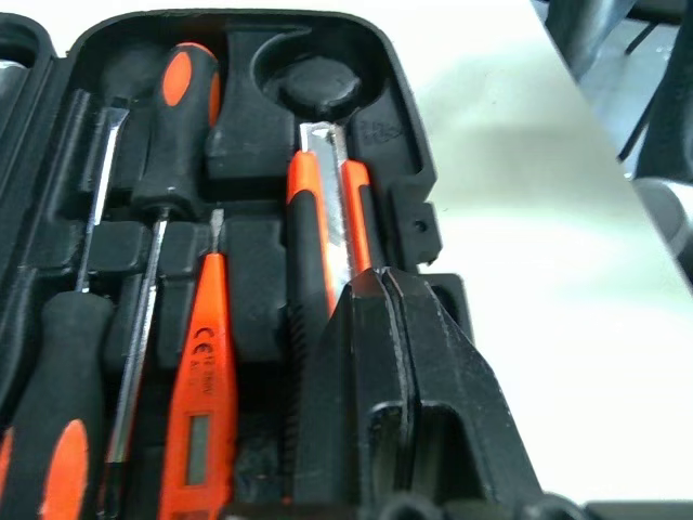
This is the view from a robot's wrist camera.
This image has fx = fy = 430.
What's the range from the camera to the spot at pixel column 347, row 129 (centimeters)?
17.7cm.

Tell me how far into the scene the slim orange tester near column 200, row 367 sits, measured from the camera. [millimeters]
123mm.

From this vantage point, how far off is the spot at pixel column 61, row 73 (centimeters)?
17.2cm.

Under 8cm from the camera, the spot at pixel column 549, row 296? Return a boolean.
False

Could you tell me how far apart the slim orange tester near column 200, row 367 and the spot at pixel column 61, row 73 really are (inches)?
5.5in.

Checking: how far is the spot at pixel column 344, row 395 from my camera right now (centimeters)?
6.1cm.

